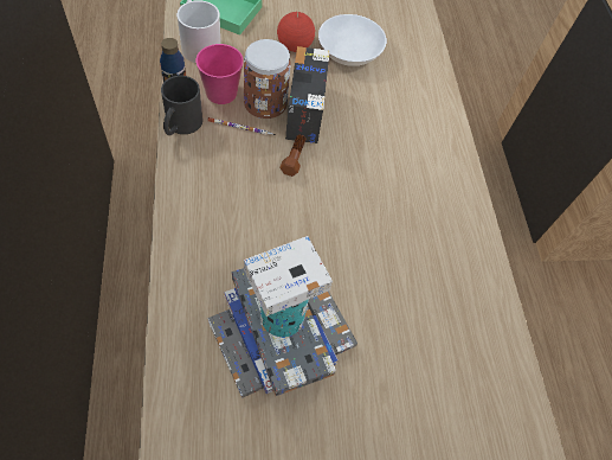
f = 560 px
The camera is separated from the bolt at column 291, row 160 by 1.030 m.
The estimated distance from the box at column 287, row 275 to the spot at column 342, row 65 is 0.661 m.
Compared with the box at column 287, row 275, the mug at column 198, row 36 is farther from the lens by 0.417 m.
